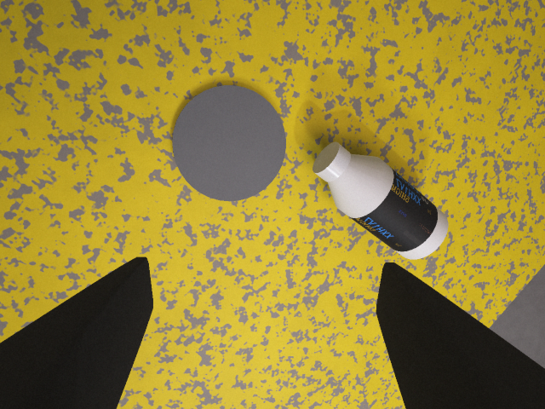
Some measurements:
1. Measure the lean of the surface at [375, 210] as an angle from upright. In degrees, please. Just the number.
63
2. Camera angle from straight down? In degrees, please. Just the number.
21
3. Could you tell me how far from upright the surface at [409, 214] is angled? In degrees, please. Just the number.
87
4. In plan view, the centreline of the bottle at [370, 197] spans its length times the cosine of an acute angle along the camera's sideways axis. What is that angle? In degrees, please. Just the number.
36
